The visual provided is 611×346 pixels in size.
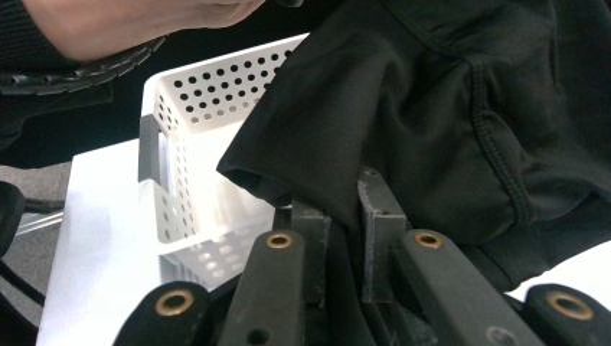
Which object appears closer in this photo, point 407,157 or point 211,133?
point 407,157

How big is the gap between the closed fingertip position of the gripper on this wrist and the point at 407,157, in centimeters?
3.7

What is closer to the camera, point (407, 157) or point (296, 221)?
point (296, 221)

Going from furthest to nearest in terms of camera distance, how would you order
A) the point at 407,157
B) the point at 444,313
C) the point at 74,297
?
the point at 74,297, the point at 407,157, the point at 444,313

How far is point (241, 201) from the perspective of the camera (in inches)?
11.58

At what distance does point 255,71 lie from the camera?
337 mm

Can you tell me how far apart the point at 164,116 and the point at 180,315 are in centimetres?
28.9

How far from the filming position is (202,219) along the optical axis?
28.5cm

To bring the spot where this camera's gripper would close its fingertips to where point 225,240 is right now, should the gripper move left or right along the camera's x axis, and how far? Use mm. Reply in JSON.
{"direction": "left", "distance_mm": 57}

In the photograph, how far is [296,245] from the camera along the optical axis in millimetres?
70

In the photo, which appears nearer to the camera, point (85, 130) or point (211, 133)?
point (211, 133)

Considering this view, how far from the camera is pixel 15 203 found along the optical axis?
278mm

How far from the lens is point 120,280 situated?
26.4cm

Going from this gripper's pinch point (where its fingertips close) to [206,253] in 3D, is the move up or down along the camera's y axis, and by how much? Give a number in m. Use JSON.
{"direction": "down", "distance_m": 0.042}

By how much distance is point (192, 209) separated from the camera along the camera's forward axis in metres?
0.280

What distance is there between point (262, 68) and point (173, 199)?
173mm

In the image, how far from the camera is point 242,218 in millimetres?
283

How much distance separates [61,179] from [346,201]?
1565 millimetres

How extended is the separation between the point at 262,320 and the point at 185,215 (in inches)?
8.82

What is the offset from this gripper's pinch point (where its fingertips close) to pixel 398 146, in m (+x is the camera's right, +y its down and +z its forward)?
(0.028, -0.019, 0.011)

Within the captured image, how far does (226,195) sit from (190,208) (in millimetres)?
37

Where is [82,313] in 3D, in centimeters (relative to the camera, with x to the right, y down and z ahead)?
(-17.7, 11.2, 24.8)

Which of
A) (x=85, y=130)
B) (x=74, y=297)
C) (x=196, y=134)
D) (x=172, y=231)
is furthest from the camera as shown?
(x=85, y=130)

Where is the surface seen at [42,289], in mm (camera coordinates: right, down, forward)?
(-867, 382, 1029)

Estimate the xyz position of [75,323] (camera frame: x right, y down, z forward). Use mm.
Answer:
(-179, 118, 244)

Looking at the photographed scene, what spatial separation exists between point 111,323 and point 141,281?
3.5 cm

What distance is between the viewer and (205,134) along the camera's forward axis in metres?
0.357
